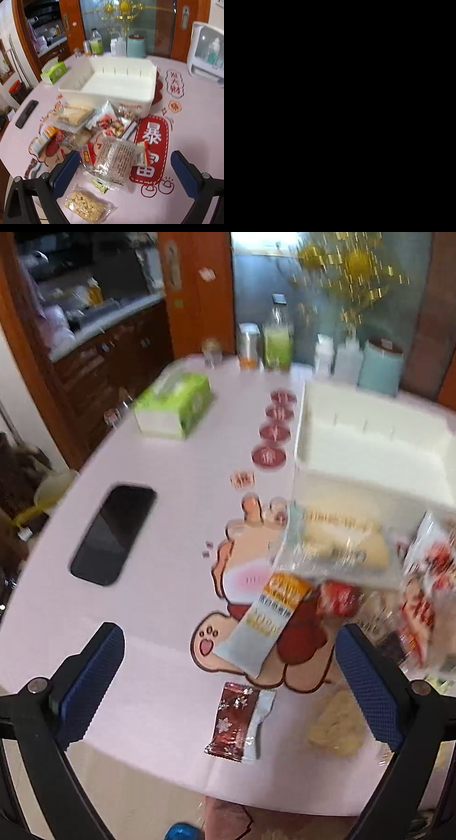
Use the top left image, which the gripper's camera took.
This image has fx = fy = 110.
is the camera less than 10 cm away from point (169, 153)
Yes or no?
no
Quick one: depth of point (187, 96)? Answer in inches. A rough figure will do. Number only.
15
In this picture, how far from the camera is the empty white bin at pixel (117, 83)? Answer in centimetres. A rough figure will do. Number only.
46
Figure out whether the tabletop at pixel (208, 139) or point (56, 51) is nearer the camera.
tabletop at pixel (208, 139)
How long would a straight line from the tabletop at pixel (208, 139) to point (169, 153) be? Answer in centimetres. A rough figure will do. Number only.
15
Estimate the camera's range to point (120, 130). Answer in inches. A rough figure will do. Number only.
11
